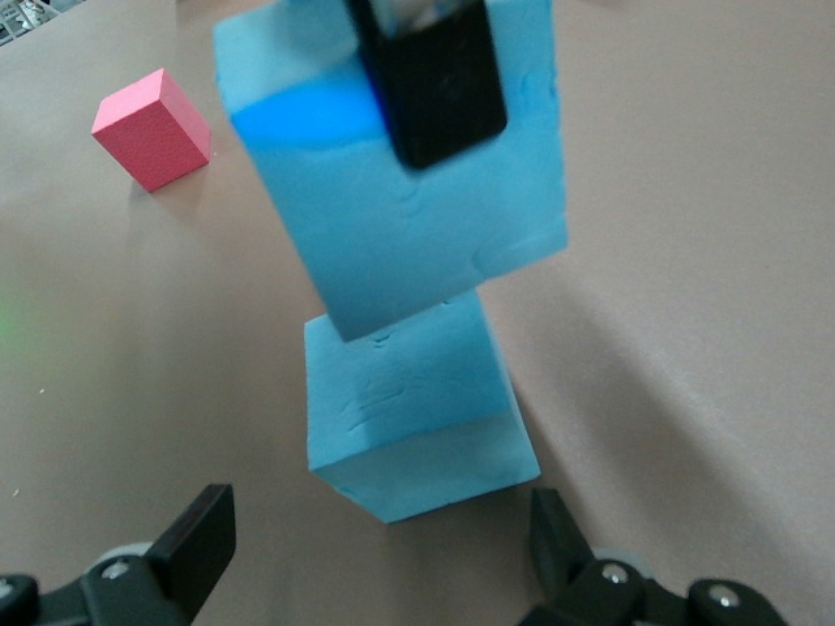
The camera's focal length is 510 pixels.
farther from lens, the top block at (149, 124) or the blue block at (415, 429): The top block
